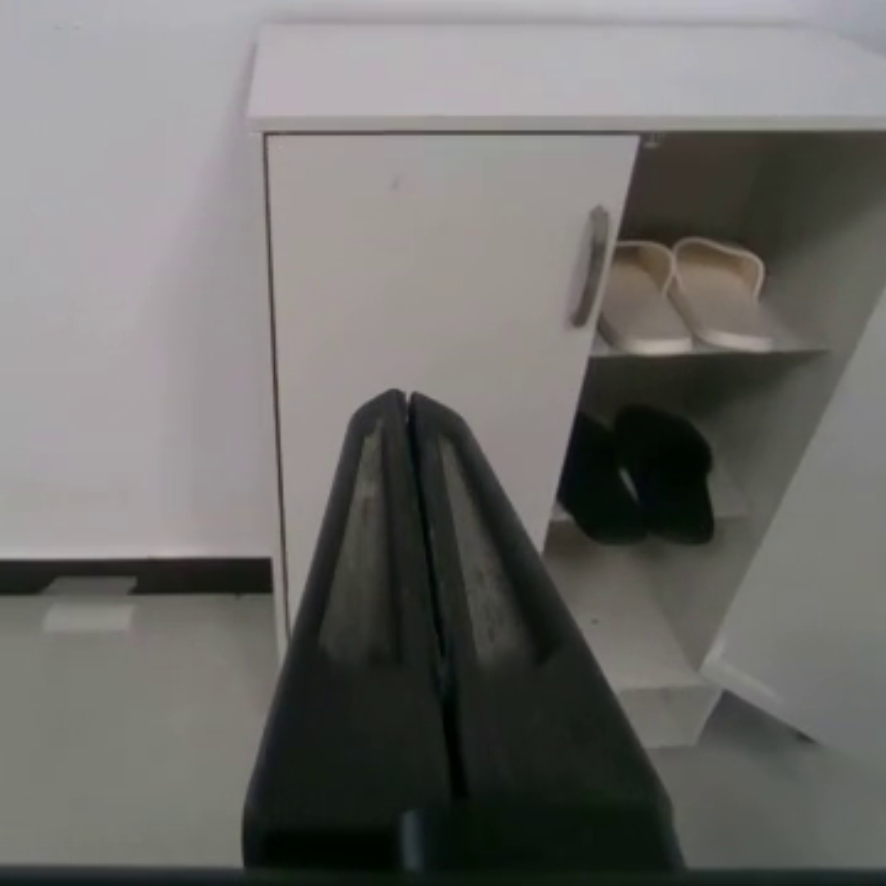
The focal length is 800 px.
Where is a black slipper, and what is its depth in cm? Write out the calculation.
Location: (665, 451)
Opposite edges: (630, 476), (706, 473)
Apparent size = √((706 − 630)² + (476 − 473)²) = 76 px
True size ≈ 7.8 cm
Depth = focal length × true size / apparent size = 800 × 7.8 / 76 = 82.1 cm
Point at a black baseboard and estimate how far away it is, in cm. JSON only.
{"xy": [205, 574], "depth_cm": 111.6}
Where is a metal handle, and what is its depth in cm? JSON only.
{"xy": [599, 222], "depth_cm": 51.8}
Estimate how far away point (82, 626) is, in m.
1.085
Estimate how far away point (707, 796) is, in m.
0.936
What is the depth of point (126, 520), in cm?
105.6
